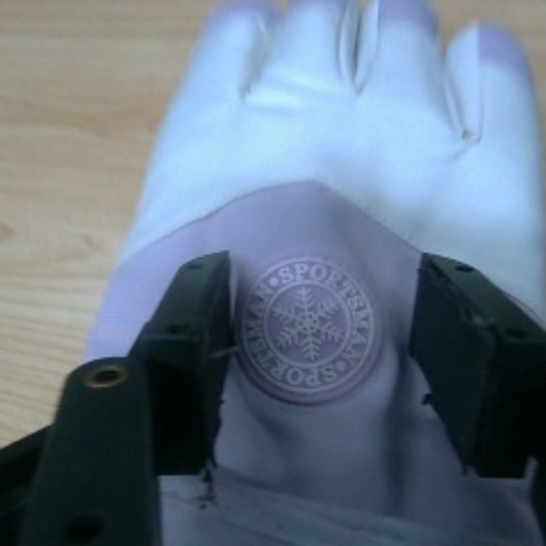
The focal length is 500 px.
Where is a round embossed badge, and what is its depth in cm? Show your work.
Pixel: (305, 333)
Opposite edges: (307, 258), (307, 403)
Size in the image = 403 − 258 = 145 px
True size ≈ 2.6 cm
Distance = focal length × true size ÷ size in the image = 500 × 2.6 ÷ 145 = 9.0 cm
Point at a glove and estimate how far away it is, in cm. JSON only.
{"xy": [346, 158], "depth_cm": 12.0}
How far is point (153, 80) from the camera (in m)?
0.204
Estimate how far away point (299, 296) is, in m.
0.089
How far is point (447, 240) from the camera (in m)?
0.096
